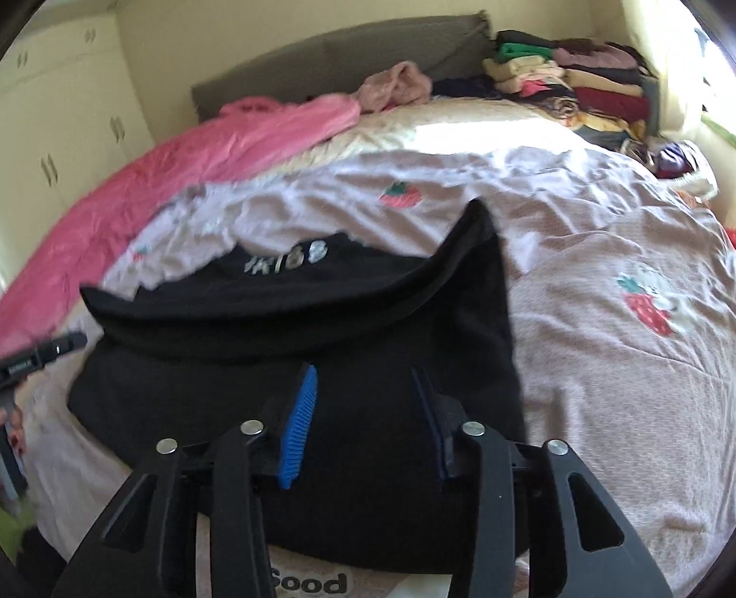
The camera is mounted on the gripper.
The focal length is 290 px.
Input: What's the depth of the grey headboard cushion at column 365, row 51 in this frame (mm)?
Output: 1323 mm.
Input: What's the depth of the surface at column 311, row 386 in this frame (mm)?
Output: 112 mm.
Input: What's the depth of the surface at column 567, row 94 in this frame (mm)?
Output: 890 mm.
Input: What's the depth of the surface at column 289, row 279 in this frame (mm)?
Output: 257 mm.
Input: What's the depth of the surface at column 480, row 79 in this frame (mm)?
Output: 1243 mm.
